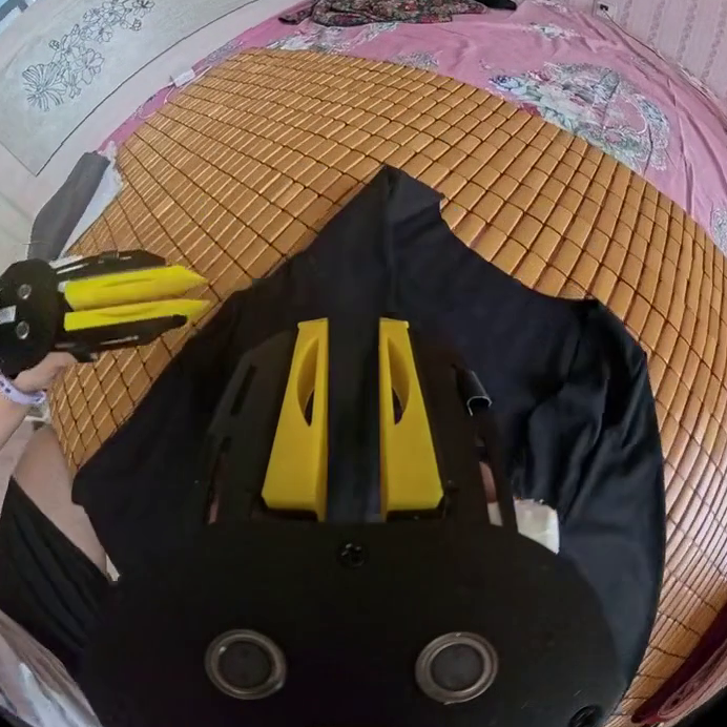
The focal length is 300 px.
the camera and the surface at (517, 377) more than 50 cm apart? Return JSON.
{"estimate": false}

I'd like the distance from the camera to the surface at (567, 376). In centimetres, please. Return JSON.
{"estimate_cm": 23.0}

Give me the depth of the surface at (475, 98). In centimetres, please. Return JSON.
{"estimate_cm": 31.8}

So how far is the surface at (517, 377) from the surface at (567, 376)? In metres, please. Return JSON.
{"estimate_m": 0.049}

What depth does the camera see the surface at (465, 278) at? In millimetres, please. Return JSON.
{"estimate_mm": 261}

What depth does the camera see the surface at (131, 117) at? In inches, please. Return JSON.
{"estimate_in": 19.2}

